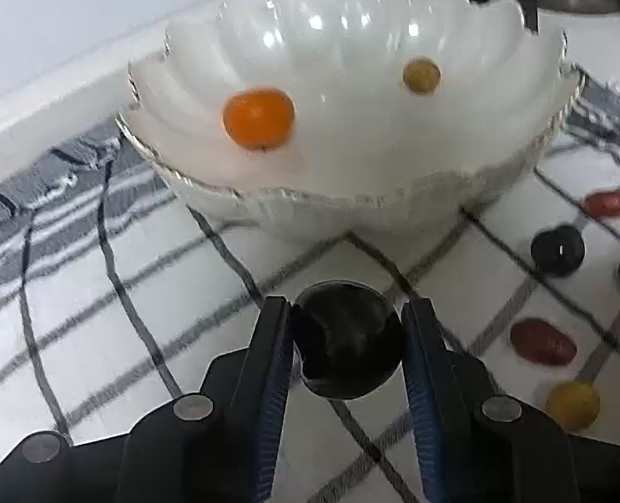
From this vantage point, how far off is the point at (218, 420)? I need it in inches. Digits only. 3.0
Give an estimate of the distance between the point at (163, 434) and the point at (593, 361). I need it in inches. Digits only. 8.1
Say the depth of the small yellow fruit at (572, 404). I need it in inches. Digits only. 7.2
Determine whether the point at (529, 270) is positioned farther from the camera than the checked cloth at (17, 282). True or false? false
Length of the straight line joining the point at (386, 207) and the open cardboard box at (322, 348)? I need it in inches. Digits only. not in frame
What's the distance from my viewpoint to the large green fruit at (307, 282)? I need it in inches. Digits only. can't see any large green fruit
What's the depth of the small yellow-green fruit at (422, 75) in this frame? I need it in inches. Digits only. 13.7
